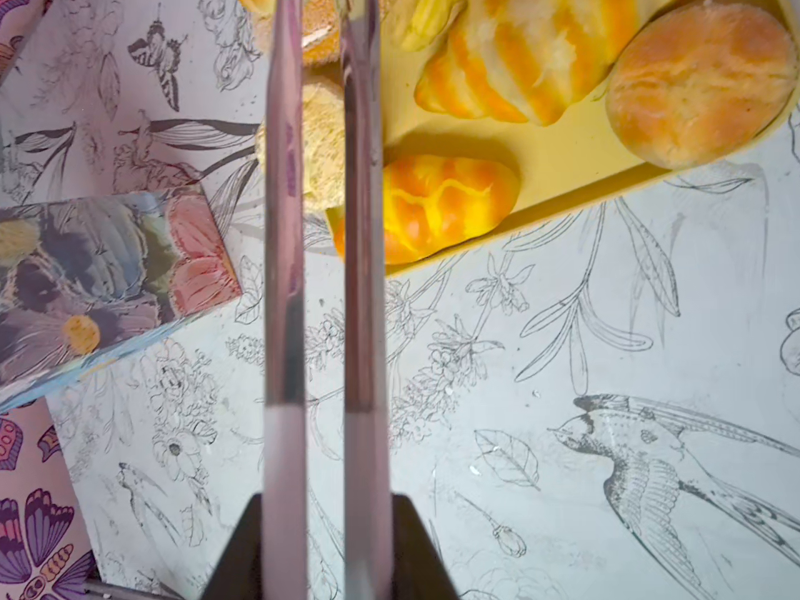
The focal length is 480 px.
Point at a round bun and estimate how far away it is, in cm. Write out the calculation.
Location: (703, 74)
Endpoints: (648, 24), (750, 138)
Apparent span = sqrt((750 - 648)^2 + (138 - 24)^2) = 153 px
Real span ≈ 6.3 cm
Distance = focal length * real span / apparent span = 480 * 6.3 / 153 = 19.8 cm
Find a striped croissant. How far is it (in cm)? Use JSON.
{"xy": [561, 6], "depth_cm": 22.6}
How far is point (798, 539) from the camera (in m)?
0.243
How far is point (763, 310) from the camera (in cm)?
23.6
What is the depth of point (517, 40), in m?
0.234
